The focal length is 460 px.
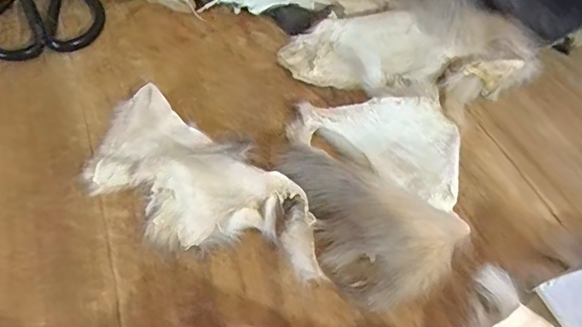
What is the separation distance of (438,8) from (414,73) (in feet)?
0.187

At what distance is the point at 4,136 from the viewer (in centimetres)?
36.9

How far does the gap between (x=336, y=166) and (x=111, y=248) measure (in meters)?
0.164

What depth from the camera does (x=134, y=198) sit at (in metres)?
0.335

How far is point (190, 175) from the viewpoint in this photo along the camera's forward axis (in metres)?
0.334

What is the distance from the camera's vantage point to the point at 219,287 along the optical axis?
297mm

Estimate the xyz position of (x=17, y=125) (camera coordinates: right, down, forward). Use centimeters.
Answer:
(-22.1, -3.1, 37.7)

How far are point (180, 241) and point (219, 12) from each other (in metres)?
0.249

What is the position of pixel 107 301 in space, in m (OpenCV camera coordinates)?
(-0.116, 0.088, 0.295)

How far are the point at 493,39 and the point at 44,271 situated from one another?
0.383 metres

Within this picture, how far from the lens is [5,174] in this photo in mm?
349

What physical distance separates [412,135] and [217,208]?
15.3 centimetres

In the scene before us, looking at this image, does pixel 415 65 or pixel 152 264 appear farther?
pixel 415 65

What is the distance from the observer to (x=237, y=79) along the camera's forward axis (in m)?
0.411

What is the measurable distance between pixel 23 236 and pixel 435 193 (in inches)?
11.34

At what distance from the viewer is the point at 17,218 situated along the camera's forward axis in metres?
0.328

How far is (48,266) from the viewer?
1.000ft

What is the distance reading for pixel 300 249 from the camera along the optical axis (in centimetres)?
30.0

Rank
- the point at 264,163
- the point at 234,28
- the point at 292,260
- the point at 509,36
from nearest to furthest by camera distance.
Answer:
the point at 292,260 < the point at 264,163 < the point at 509,36 < the point at 234,28

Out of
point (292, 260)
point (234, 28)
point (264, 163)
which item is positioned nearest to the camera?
point (292, 260)

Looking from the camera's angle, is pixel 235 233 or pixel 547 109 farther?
pixel 547 109

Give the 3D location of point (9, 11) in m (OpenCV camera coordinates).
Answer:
(-0.276, -0.150, 0.459)
